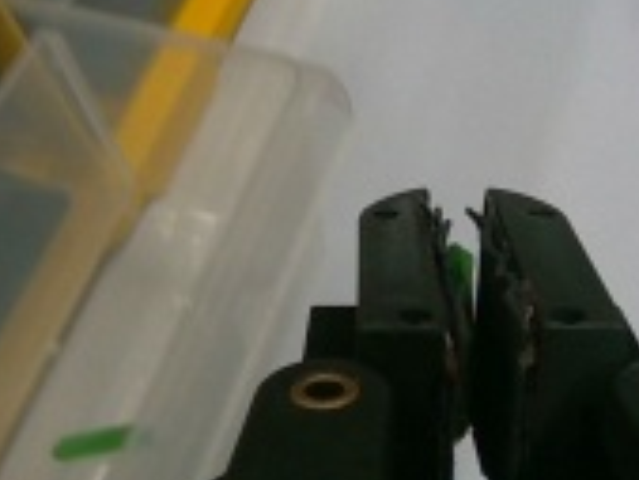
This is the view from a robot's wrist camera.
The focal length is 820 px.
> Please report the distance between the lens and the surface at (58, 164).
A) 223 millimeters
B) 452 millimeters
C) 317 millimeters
A
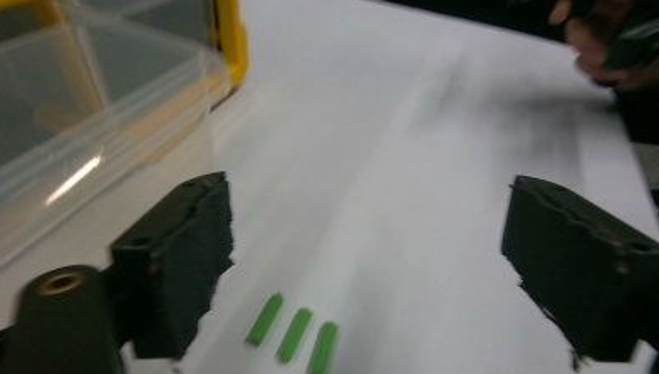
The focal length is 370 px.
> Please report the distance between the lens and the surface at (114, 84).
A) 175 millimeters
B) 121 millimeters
A
